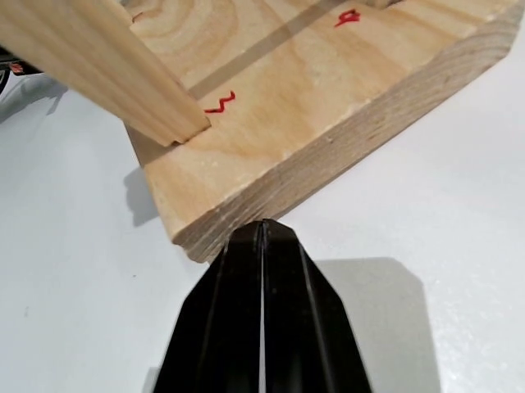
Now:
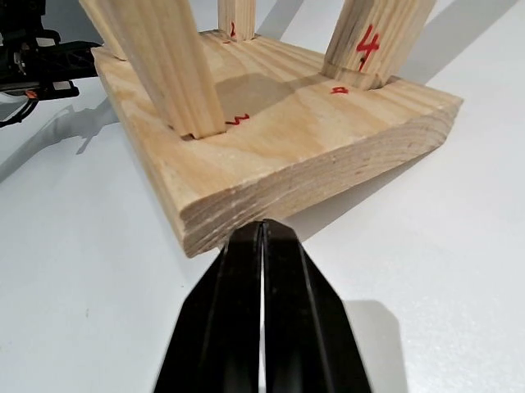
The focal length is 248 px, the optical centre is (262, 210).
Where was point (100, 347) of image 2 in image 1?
[41, 353]
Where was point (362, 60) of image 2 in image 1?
out of view
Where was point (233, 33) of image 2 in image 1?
out of view
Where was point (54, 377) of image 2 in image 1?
out of view
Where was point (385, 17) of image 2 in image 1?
out of view
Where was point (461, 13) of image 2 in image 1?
out of view
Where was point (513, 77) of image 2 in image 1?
out of view
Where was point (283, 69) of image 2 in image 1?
out of view
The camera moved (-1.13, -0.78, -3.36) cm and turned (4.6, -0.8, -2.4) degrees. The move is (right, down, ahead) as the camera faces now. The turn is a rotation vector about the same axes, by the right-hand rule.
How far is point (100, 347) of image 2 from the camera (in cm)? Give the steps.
Same point in image 1: (41, 353)
Lens distortion: small
With the camera's turn undone = (41, 353) rotated by (-4.6, 0.8, 2.4) degrees = (30, 369)
Shift in x = 30 - 100 = -70 px
Pixels from centre = 30 - 262 = -232 px
Depth = (focal length * move right - pixels from centre * move ahead) / shift = (248 * (-1.13) - (-232) * (-3.36)) / (-70) = (-280.24 - 779.52) / (-70) = -1059.76 / (-70) = 15.1 cm
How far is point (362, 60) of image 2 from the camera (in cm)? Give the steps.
Same point in image 1: out of view, so can't triangulate
Depth: about 13.0 cm
